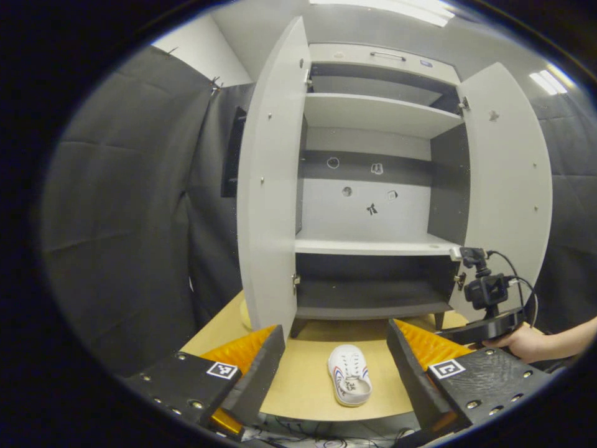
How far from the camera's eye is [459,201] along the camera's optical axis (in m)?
0.441

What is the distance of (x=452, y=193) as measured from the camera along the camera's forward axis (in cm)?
48.2

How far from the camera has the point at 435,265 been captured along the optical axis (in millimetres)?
554

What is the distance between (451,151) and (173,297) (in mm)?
1368

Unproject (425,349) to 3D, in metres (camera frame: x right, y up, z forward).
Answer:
(0.073, -0.088, 0.078)

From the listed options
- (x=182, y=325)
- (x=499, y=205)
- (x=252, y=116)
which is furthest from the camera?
(x=182, y=325)

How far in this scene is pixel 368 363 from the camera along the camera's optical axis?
0.378 meters

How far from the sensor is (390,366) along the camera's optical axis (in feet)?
1.138

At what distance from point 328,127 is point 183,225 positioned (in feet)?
2.498

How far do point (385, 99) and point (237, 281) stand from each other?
0.950 metres

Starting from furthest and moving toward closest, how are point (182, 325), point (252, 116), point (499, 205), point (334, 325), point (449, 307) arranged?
point (182, 325) > point (334, 325) > point (449, 307) > point (499, 205) > point (252, 116)

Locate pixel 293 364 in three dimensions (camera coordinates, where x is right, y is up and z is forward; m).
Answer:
(-0.033, -0.418, 0.399)

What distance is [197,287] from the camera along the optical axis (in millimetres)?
859

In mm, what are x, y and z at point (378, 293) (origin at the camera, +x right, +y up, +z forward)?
(248, -254, 560)

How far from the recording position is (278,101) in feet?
0.818

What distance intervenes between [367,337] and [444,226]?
0.486 m

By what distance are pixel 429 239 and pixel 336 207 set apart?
357 mm

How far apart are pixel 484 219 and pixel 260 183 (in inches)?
19.99

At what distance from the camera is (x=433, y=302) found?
1.485 ft

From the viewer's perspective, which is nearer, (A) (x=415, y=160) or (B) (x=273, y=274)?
(B) (x=273, y=274)

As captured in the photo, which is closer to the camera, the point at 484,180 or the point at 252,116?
the point at 252,116

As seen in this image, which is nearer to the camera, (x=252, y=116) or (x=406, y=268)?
(x=252, y=116)

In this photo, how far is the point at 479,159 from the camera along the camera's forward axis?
32.8cm
